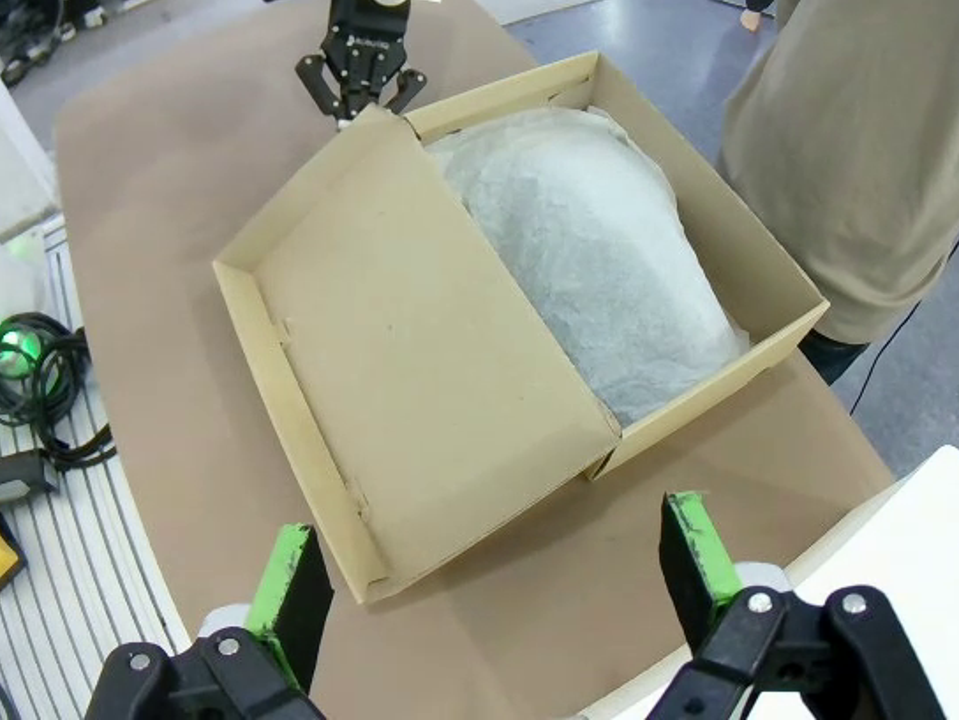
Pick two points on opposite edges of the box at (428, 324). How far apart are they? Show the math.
True size ~ 41.8 cm
Edge pixels: (270, 414), (708, 166)
Size in pixels = sqrt((708 - 270)**2 + (414 - 166)**2) = 503 px
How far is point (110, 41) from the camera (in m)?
2.15
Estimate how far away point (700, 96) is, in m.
1.80
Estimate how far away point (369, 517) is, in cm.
47.6
